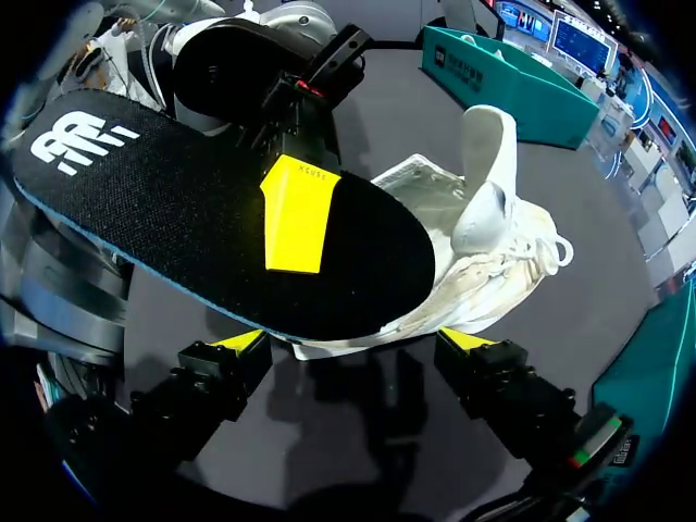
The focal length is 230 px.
the spot at (x=525, y=340) ↔ the spot at (x=334, y=307) distance (millimeters):
211
lens-to-spot at (x=262, y=338) distance (millimeters):
96
the spot at (x=334, y=307) distance to camera (millimeters):
87
range to the spot at (x=376, y=272) (millimeters):
105
depth to the spot at (x=525, y=340) (millimeters):
170
measured distance the spot at (x=368, y=124) to the spot at (x=376, y=272) (millimeters):
313
the spot at (x=262, y=276) camera distance (millimeters):
72
the spot at (x=452, y=351) camera range (millimeters):
95
